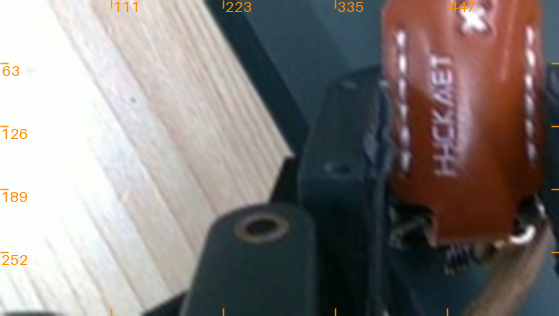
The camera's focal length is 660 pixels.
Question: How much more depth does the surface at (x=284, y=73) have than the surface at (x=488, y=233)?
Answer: 3.4 inches.

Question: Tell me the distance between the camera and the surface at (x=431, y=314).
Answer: 6.7 inches.

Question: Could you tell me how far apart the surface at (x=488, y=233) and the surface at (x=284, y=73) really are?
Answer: 3.8 inches.

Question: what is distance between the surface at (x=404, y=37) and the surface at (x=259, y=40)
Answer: 3.7 inches.

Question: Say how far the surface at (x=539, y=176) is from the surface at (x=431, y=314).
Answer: 3.3 inches.

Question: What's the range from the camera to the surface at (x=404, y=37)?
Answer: 3.7 inches.

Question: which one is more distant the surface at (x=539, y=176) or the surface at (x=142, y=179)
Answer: The surface at (x=142, y=179).

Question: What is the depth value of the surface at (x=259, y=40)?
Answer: 7.2 inches.

